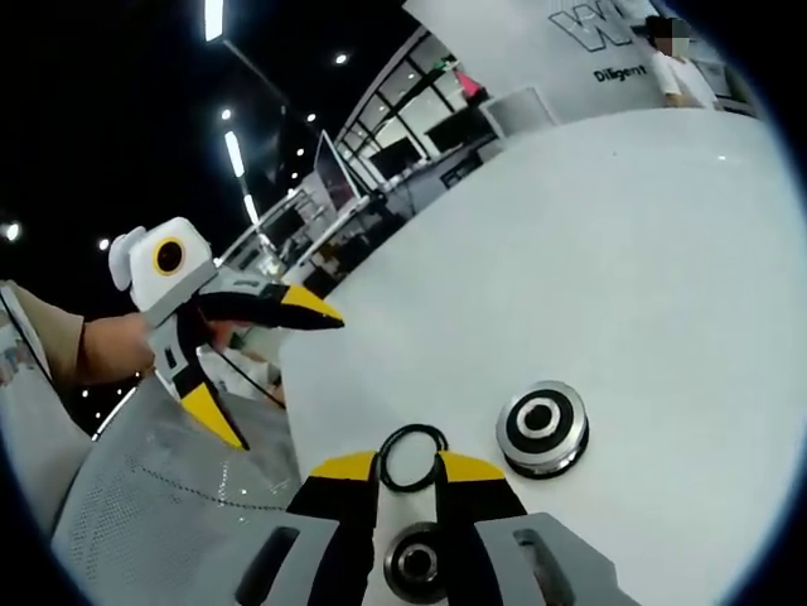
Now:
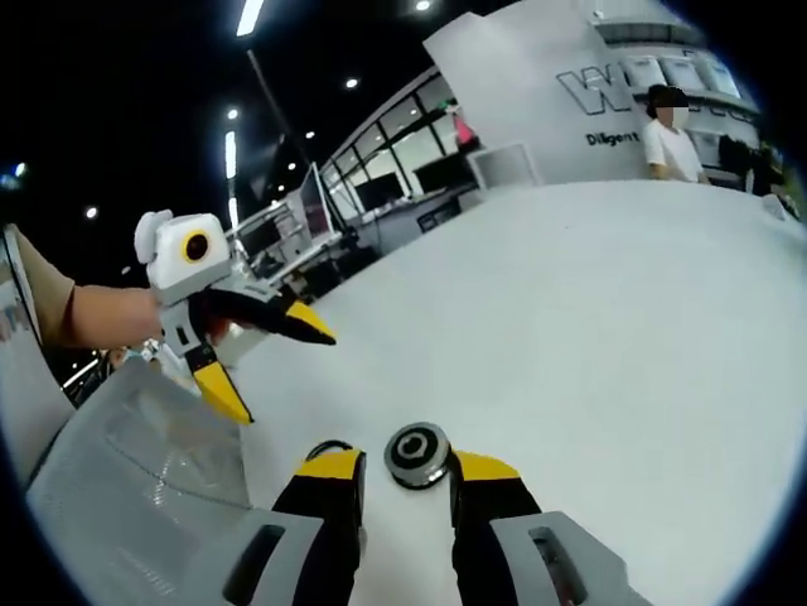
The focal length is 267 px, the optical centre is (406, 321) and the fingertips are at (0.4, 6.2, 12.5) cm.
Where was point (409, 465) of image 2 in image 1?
[535, 447]
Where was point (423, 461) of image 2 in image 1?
[555, 441]
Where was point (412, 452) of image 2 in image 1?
[541, 428]
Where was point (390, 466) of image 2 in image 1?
[507, 450]
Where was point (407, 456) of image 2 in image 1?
[534, 434]
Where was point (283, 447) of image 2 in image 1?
[325, 442]
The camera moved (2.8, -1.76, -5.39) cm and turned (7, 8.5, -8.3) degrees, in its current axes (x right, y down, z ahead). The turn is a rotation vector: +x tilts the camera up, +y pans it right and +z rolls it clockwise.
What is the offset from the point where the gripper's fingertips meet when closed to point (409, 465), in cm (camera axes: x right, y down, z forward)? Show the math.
Same point in image 1: (535, 447)
Lens distortion: too large to triangulate
Depth by eye ≈ 14.4 cm
Right of the camera ≈ 0.2 cm
Down from the camera ≈ 8.6 cm
From the fingertips = (right, down, depth) - fingertips = (0.2, 8.6, 14.4) - (0.4, 6.2, 12.5) = (-0.2, 2.4, 1.9) cm
Is that point where the fingertips would close? no
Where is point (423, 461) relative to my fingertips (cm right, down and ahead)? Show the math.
Same point in image 1: (555, 441)
Lens distortion: too large to triangulate
Depth by eye ≈ 14.3 cm
Right of the camera ≈ 1.0 cm
Down from the camera ≈ 8.3 cm
From the fingertips = (right, down, depth) - fingertips = (1.0, 8.3, 14.3) - (0.4, 6.2, 12.5) = (0.6, 2.1, 1.8) cm
Is that point where the fingertips would close? no
